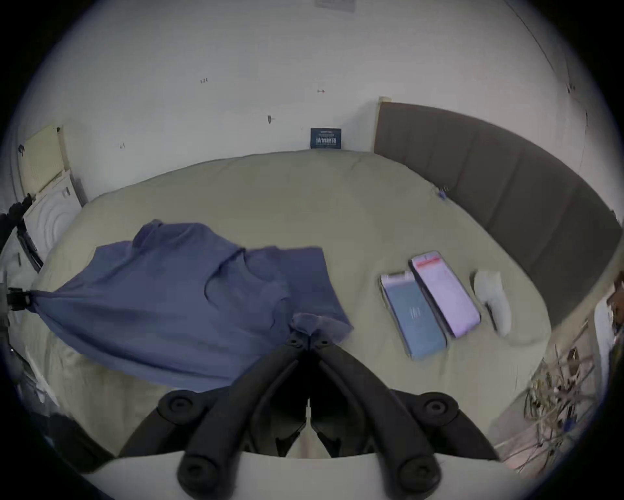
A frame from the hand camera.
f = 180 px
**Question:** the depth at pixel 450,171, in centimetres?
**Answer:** Somewhere near 43.1 centimeters.

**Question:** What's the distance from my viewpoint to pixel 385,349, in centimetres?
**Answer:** It's 20.3 centimeters away.

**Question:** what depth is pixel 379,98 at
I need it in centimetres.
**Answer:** About 76.8 centimeters from the camera.

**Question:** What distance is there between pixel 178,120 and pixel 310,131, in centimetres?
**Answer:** It's about 75.7 centimeters.

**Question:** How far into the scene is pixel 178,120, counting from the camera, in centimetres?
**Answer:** It's about 66.5 centimeters away.

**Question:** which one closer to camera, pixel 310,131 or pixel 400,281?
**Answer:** Closer: pixel 400,281

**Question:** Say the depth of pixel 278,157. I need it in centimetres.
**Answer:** The camera is 79.3 centimeters from pixel 278,157.

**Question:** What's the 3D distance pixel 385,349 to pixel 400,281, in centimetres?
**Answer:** Around 11.6 centimeters.

